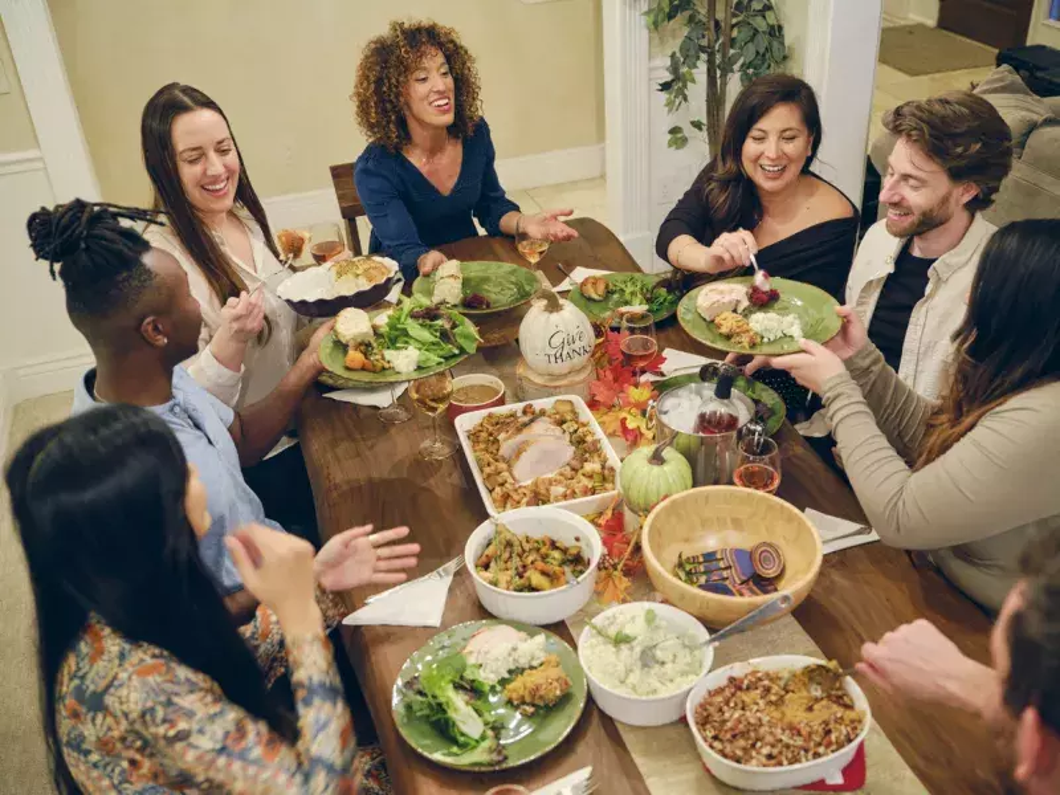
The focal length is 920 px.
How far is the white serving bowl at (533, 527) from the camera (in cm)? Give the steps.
Edges: (464, 551), (603, 551)
True size ≈ 22.0 cm
Size in pixels = 603 − 464 = 139 px
Depth = focal length × true size ÷ size in pixels = 920 × 22.0 ÷ 139 = 145.6 cm
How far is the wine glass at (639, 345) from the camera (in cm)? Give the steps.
Edges: (631, 308), (643, 373)
True size ≈ 14.4 cm
Size in pixels = √((643 − 631)² + (373 − 308)²) = 66 px
Depth = focal length × true size ÷ size in pixels = 920 × 14.4 ÷ 66 = 200.7 cm
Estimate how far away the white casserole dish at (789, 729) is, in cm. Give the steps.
Edges: (687, 722), (871, 722)
True size ≈ 22.8 cm
Size in pixels = 871 − 687 = 184 px
Depth = focal length × true size ÷ size in pixels = 920 × 22.8 ÷ 184 = 114.0 cm
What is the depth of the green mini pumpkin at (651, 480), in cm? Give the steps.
Edges: (618, 480), (692, 480)
True size ≈ 12.4 cm
Size in pixels = 692 − 618 = 74 px
Depth = focal length × true size ÷ size in pixels = 920 × 12.4 ÷ 74 = 154.2 cm
